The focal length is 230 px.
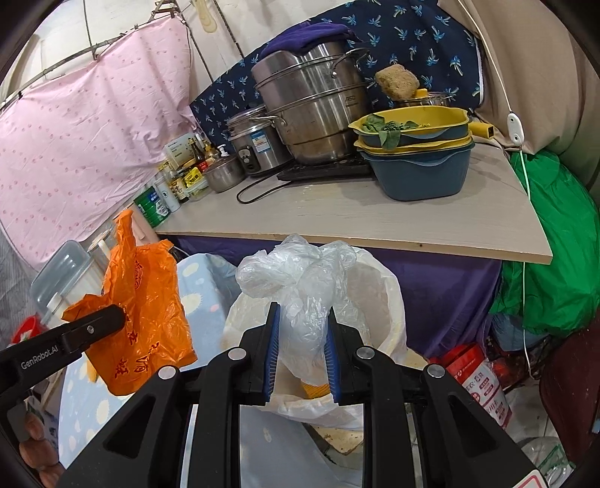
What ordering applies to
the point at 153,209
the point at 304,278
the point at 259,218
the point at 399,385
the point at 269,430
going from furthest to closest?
the point at 153,209 > the point at 259,218 > the point at 269,430 > the point at 304,278 > the point at 399,385

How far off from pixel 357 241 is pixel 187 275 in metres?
0.42

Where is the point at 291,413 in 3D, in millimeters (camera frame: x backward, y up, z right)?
(-190, -159, -10)

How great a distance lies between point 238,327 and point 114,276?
216 millimetres

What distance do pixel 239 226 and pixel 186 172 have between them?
782mm

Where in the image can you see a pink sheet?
[86,124]

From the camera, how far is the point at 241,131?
0.73 m

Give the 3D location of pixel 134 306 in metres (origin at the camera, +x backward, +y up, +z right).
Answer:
(-0.147, -0.043, -0.134)

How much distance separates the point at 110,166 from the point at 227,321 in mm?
1104

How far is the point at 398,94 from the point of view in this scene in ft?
1.39

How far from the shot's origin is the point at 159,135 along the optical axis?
1.01 m

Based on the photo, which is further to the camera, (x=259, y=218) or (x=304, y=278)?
(x=259, y=218)

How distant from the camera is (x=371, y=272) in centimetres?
31.9

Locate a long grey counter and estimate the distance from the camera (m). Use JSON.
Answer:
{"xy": [375, 218], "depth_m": 0.380}

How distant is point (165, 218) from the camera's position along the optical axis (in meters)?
1.01

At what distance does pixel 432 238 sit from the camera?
0.29 meters

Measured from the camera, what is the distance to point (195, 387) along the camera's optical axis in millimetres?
64

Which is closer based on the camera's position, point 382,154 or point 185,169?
point 382,154

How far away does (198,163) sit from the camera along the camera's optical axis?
111.2 cm
